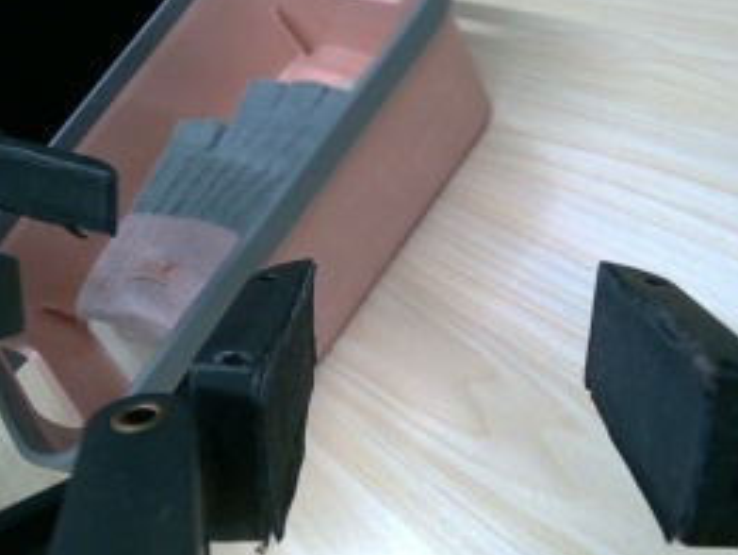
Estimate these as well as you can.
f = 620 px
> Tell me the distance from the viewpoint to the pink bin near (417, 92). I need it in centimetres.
26.3 cm
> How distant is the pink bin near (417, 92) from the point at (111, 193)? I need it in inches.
5.2 in
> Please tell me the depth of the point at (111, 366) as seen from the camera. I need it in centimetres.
36.4 cm
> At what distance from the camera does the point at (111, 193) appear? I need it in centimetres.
19.9 cm
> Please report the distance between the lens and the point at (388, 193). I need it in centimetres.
28.2 cm
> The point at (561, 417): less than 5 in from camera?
No
